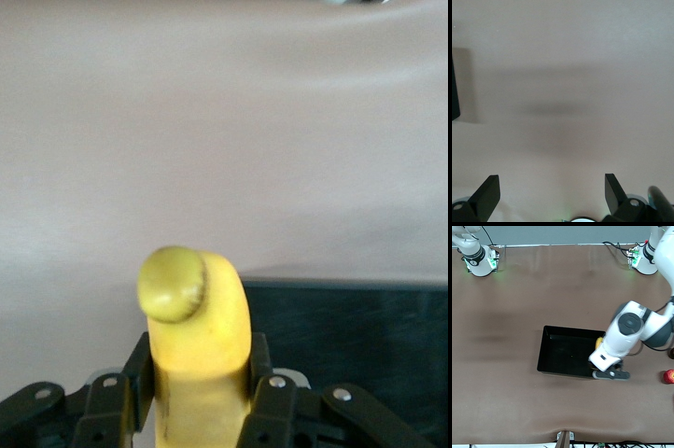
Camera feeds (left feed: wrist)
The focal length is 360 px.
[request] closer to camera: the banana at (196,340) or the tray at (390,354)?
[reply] The banana.
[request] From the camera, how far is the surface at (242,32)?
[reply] 35.1 cm.
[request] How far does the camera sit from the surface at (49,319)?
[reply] 33.2 cm.
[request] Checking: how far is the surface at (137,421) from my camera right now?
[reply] 12.3 cm.
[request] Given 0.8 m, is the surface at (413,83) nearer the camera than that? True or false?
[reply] True.
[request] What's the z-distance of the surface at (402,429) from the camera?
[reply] 9.3 cm.
